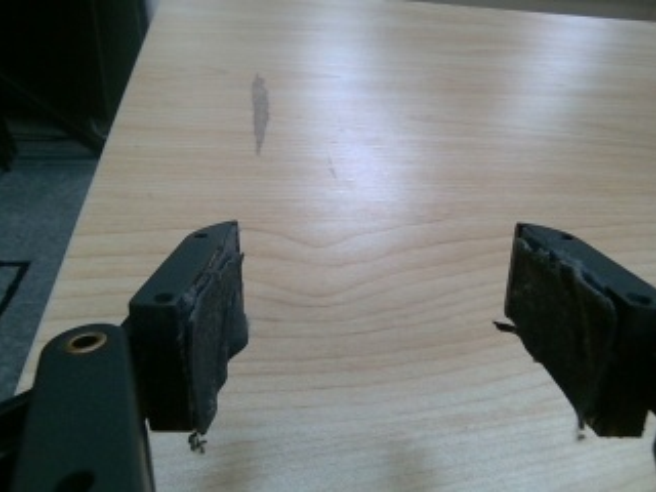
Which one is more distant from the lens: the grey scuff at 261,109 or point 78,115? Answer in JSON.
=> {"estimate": "point 78,115"}
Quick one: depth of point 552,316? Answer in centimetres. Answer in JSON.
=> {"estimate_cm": 8.7}
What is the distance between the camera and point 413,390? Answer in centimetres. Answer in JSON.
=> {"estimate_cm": 13.5}
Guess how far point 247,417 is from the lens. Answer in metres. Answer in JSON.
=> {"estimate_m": 0.123}
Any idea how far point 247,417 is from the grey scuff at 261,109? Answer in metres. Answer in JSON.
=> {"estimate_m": 0.176}
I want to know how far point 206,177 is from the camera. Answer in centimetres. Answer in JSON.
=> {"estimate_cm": 19.9}
